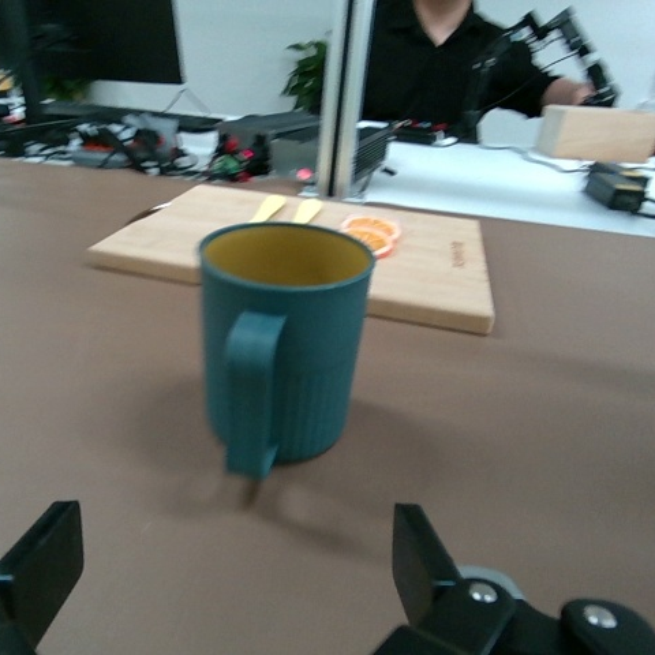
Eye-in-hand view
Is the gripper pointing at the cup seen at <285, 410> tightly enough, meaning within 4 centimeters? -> yes
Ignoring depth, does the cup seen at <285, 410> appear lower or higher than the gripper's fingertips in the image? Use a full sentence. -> In the image, the cup seen at <285, 410> appears higher than the gripper's fingertips.
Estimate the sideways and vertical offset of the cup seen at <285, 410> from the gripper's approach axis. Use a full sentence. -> The in-plane displacement from the gripper axis to the cup seen at <285, 410> amounts to 17 millimeters to the right and 22 millimeters up.
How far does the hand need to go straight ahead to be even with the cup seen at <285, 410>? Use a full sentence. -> Depth-wise, along the approach, the cup seen at <285, 410> lies in front of the fingers by 73 millimeters.
